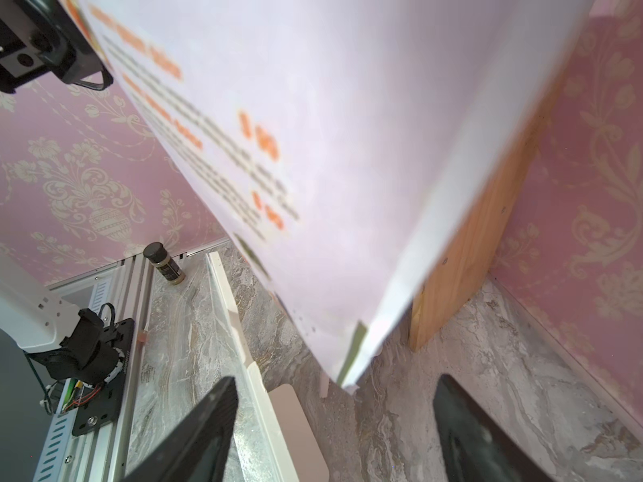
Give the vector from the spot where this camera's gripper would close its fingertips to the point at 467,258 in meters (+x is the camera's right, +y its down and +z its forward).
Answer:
(0.210, -0.026, 0.291)

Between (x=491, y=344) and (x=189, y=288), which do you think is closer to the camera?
(x=491, y=344)

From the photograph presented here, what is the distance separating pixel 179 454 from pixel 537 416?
0.51 metres

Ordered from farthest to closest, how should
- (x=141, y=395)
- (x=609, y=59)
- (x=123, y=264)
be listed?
(x=123, y=264) → (x=141, y=395) → (x=609, y=59)

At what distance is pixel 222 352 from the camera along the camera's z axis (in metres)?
0.54

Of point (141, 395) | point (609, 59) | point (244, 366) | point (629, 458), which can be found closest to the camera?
point (244, 366)

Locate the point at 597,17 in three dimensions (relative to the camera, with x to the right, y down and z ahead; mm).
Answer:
(295, -223, 271)

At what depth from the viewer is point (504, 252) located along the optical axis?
1.655ft

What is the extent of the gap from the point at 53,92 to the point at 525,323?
37.70 inches

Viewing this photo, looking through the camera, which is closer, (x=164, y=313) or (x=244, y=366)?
(x=244, y=366)

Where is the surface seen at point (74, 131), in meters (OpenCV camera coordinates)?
(-0.506, -0.209, 0.573)

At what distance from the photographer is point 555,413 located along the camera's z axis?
1.260 ft

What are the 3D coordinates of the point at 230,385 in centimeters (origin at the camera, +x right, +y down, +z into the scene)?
(-3.0, 4.5, 9.3)

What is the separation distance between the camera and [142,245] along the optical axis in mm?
776

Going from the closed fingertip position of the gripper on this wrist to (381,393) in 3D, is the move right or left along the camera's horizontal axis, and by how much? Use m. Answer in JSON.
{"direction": "right", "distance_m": 0.096}

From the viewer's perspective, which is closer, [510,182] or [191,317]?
[510,182]

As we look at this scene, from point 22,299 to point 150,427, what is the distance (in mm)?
266

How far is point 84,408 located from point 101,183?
43.7 centimetres

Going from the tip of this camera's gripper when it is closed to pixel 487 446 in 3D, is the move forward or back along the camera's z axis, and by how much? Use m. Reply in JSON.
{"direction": "back", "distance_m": 0.032}

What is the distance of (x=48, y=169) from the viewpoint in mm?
600

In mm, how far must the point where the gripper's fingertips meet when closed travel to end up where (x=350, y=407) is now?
400

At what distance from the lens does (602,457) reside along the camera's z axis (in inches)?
13.61

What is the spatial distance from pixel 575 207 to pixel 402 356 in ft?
1.09

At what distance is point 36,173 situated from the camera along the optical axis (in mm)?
598

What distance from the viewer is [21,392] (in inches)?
22.16

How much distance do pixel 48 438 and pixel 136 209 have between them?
1.472 ft

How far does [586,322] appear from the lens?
0.40 metres
